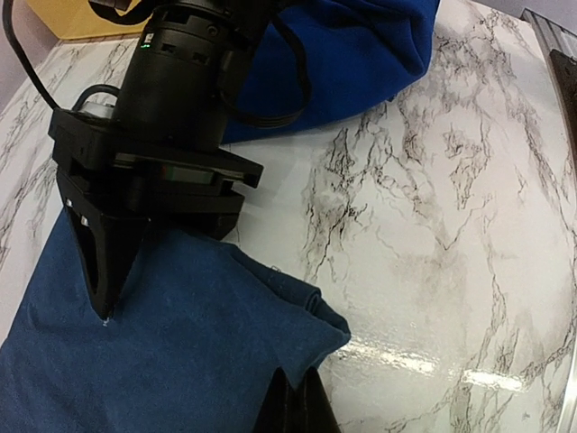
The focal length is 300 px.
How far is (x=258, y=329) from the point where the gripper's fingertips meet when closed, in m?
0.04

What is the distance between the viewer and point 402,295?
0.17m

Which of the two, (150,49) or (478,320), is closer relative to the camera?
(150,49)

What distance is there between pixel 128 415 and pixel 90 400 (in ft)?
0.10

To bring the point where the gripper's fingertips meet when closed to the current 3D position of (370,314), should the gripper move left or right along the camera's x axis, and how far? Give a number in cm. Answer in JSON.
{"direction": "right", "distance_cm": 4.3}

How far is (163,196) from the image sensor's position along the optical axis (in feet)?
0.37

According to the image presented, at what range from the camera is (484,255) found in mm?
174

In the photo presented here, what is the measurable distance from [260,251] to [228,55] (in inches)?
4.54

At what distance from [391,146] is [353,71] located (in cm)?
6.0

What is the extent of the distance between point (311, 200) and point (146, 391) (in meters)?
0.15

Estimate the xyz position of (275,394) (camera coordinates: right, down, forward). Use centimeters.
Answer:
(-0.5, 4.7, 7.4)

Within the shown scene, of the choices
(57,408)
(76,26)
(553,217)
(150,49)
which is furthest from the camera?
(76,26)

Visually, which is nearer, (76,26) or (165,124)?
(165,124)

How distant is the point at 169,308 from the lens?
0.492ft

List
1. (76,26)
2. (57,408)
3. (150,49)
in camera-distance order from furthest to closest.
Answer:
(76,26), (57,408), (150,49)

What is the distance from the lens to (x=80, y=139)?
0.09m

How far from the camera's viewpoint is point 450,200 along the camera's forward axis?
19.0 cm

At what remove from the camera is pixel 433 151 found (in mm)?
205

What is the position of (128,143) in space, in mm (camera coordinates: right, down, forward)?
(-58, -28, 94)

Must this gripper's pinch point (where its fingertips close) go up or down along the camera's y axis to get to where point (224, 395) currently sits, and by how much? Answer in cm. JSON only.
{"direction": "down", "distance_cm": 3.3}

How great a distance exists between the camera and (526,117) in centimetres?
21.3

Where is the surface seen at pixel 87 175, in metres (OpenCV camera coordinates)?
(-0.084, -0.019, 0.103)

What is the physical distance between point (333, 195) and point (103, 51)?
34.8 centimetres

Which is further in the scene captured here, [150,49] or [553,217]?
[553,217]

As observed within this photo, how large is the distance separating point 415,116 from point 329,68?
79 mm

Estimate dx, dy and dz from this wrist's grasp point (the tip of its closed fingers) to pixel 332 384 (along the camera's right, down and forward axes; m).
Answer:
(0.021, 0.039, 0.063)

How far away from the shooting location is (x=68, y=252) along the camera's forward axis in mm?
172
